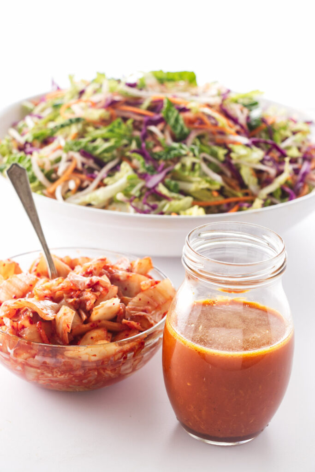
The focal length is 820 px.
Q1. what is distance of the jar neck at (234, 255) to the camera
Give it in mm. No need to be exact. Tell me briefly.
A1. Estimated at 506 mm.

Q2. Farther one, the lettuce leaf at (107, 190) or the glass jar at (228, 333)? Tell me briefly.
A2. The lettuce leaf, it's more distant.

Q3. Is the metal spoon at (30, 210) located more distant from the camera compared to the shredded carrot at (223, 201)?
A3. nope

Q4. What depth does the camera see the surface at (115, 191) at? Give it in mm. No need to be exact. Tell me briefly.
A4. Its depth is about 742 mm.

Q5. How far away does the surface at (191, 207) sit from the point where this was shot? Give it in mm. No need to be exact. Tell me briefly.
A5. Roughly 736 mm.

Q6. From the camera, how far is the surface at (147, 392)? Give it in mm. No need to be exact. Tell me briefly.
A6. The depth is 538 mm.

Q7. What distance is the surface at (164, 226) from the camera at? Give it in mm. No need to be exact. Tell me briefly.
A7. It's roughly 637 mm from the lens.

